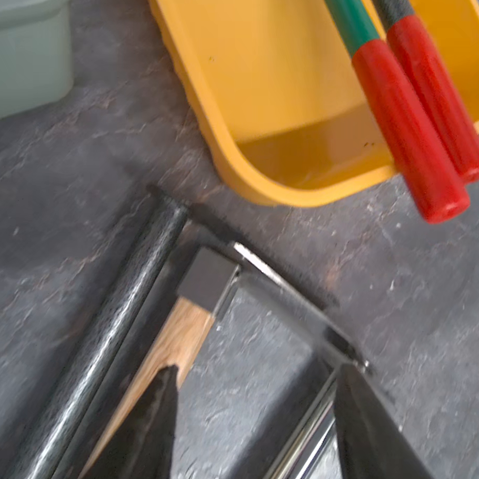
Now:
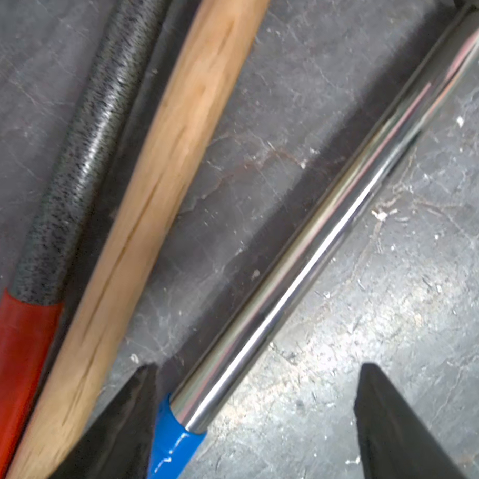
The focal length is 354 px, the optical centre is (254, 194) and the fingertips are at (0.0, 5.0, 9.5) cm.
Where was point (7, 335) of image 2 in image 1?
out of view
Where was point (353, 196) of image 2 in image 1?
out of view
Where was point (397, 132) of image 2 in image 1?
[296, 461]
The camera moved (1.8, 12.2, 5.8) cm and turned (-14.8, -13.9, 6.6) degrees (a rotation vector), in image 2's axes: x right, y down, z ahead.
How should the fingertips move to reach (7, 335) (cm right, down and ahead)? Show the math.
Same point in image 1: out of view, so can't triangulate
Depth by eye ≈ 14.8 cm
Right of the camera ≈ -10.4 cm
Down from the camera ≈ 5.6 cm
Offset = (right, down, depth) − fingertips = (-10.4, 5.6, 14.8) − (0.0, 5.0, 9.5) = (-10.4, 0.6, 5.3) cm
Between the fingers? no
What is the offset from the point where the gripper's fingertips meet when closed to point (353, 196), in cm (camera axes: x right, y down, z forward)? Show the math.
Same point in image 1: out of view, so can't triangulate
Depth by eye ≈ 16.4 cm
Right of the camera = (x − centre x) × depth ÷ focal length = (353 − 254) × 16.4 ÷ 354 = 4.6 cm
Down from the camera = (y − centre y) × depth ÷ focal length = (196 − 194) × 16.4 ÷ 354 = 0.1 cm
Offset = (right, down, depth) − fingertips = (4.6, 0.1, 16.4) − (0.0, 5.0, 9.5) = (4.6, -4.9, 6.9) cm
Between the fingers? no
